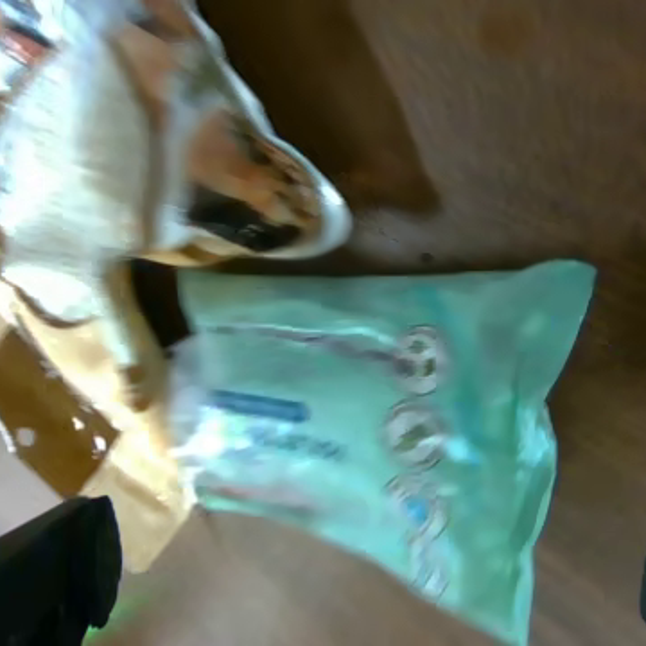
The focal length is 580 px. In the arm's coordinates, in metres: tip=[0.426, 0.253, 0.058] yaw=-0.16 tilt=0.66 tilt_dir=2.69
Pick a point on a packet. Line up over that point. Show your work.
Packet: pixel (379, 431)
Where the gripper would land: (457, 467)
Gap right in the picture ≈ -0.018 m
Gap up in the picture ≈ 0.003 m
Picture right, in the arm's axes = (cos(yaw), sin(yaw)) = (cos(-0.16), sin(-0.16)) = (0.987, -0.159)
Picture up, in the arm's axes = (-sin(yaw), cos(yaw)) = (0.159, 0.987)
Move = gap right × picture right + gap up × picture up = -0.018 × (0.987, -0.159) + 0.003 × (0.159, 0.987) = (-0.017, 0.006) m
New position = tip + move = (0.426, 0.253) + (-0.017, 0.006) = (0.409, 0.259) m
Distance to move = √((-0.017)² + 0.006²) = 0.018 m
Lined up already (within 0.02 m)? 0.018 < 0.02, so yes
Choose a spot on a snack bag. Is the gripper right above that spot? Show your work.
Snack bag: pixel (94, 200)
Where the gripper would land: (457, 467)
Gap right in the picture ≈ -0.110 m
Gap up in the picture ≈ 0.049 m
Picture right, in the arm's axes = (cos(yaw), sin(yaw)) = (cos(-0.16), sin(-0.16)) = (0.987, -0.159)
Picture up, in the arm's axes = (-sin(yaw), cos(yaw)) = (0.159, 0.987)
Move = gap right × picture right + gap up × picture up = -0.110 × (0.987, -0.159) + 0.049 × (0.159, 0.987) = (-0.101, 0.066) m
New position = tip + move = (0.426, 0.253) + (-0.101, 0.066) = (0.325, 0.319) m
Distance to move = √((-0.101)² + 0.066²) = 0.121 m
Lined up (within 0.02 m)? 0.121 ≥ 0.02, so no
